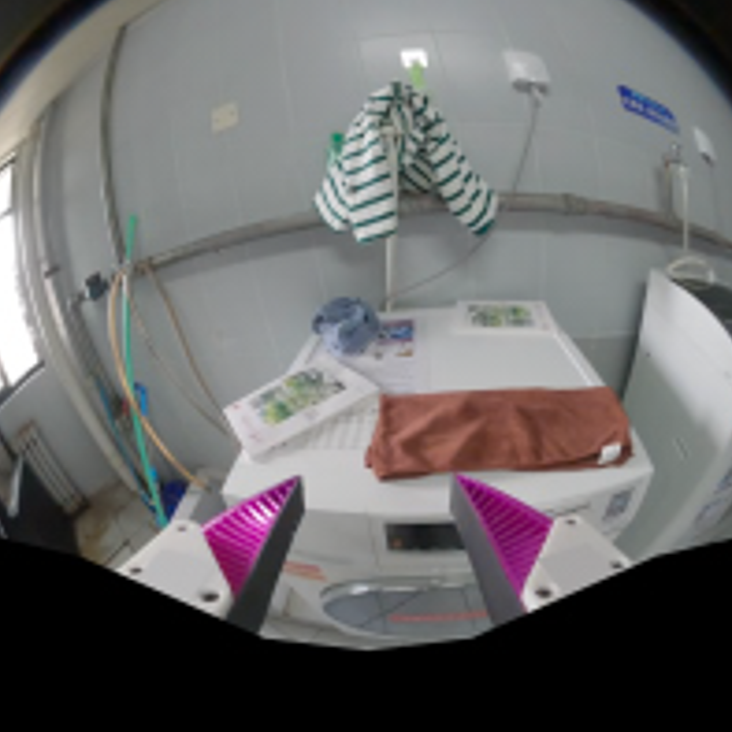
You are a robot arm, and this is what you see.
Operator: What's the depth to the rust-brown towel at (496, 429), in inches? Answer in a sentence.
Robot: The rust-brown towel at (496, 429) is at a depth of 15.8 in.
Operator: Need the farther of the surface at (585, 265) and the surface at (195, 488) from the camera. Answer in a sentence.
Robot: Of the surface at (585, 265) and the surface at (195, 488), the one sitting further away is the surface at (195, 488).
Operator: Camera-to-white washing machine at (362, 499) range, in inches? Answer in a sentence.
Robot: The white washing machine at (362, 499) appears at a camera distance of 14.1 in.
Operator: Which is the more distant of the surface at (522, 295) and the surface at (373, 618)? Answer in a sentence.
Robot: Measured from the camera, the farther of the surface at (522, 295) and the surface at (373, 618) is the surface at (522, 295).
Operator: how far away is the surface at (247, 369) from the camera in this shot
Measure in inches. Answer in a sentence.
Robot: In camera coordinates, the surface at (247, 369) has a depth of 42.1 in.
